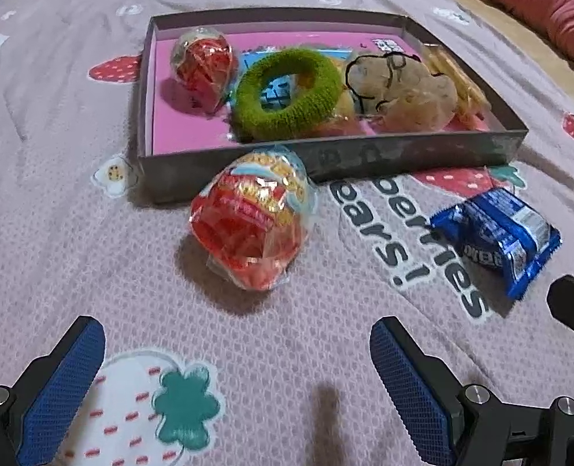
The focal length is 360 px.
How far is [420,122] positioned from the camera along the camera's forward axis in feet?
0.750

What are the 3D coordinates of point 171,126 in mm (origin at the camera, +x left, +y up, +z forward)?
(81, 76, 237)

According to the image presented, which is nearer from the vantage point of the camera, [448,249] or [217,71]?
[448,249]

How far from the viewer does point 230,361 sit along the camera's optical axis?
144 millimetres

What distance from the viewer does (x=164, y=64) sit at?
28.8 centimetres

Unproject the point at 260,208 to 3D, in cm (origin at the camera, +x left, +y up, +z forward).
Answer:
(1.1, 1.0, 14.9)

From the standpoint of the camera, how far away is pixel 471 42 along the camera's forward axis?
41.0 cm

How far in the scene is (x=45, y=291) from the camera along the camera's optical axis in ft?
0.483

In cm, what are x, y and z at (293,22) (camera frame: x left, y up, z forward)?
(-1.4, 23.2, 34.6)

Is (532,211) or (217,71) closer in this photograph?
(532,211)

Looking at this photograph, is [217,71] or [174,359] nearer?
[174,359]

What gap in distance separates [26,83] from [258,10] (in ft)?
0.831

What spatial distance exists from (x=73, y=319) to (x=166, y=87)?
205mm

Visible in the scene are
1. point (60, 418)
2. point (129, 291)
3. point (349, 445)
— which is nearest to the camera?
point (60, 418)

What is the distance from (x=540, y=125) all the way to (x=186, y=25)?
397 mm

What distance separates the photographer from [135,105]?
9.85 inches

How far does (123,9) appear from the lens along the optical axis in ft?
1.188

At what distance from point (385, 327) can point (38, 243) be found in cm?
17.9

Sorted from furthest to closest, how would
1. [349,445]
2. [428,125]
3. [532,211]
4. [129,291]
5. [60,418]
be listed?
[428,125] → [532,211] → [129,291] → [349,445] → [60,418]

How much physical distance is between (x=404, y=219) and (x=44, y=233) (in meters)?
0.213

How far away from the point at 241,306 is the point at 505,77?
0.436m

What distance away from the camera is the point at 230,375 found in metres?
0.140

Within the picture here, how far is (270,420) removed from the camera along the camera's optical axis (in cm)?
13.0
